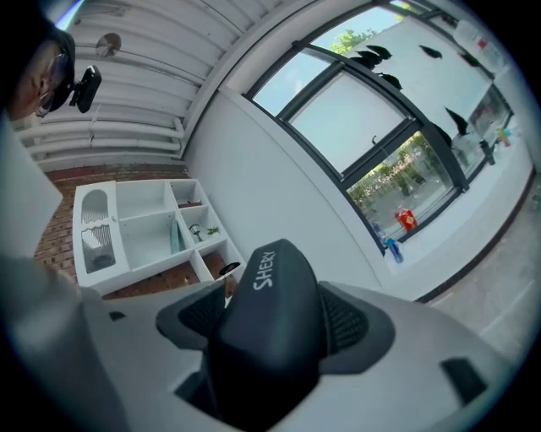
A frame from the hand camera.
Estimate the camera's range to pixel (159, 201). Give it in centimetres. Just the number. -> 92.6
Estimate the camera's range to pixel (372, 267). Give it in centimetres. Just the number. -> 65.0
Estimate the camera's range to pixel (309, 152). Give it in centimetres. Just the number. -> 88.8
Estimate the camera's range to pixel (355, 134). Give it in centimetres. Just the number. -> 83.9
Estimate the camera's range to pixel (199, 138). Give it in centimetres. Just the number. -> 130.1
